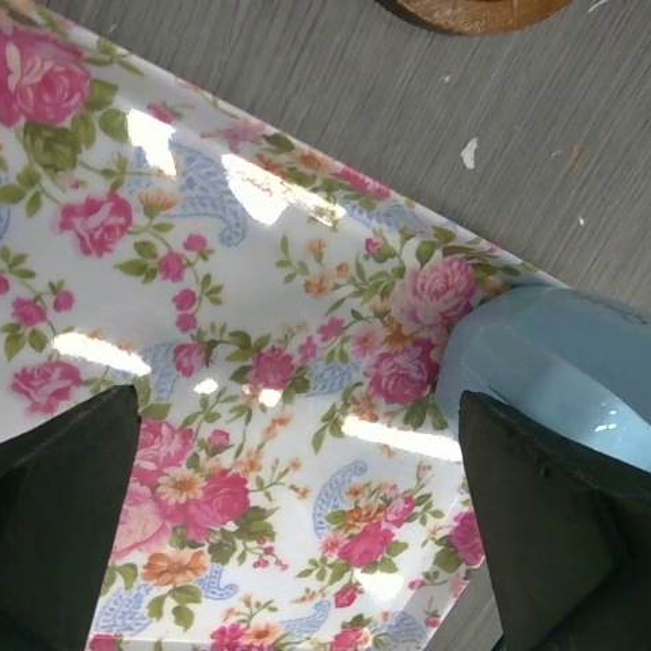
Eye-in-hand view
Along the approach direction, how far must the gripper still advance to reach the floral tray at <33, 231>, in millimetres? 41
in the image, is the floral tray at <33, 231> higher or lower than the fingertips higher
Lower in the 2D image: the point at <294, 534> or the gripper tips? the point at <294, 534>
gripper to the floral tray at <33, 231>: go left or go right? left
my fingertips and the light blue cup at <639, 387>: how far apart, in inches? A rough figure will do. 4
